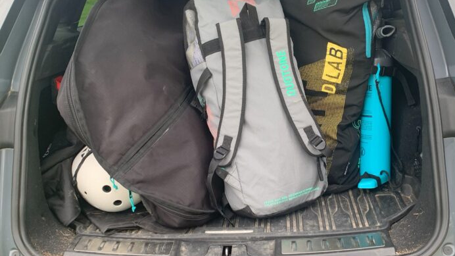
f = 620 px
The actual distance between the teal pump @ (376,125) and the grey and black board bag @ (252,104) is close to 0.45 meters.
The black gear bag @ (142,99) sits 1.75 meters from the camera.
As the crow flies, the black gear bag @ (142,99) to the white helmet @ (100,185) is 0.29 meters.
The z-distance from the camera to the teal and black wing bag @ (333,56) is 1.92 meters.
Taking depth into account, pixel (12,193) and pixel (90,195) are 0.29 meters apart.
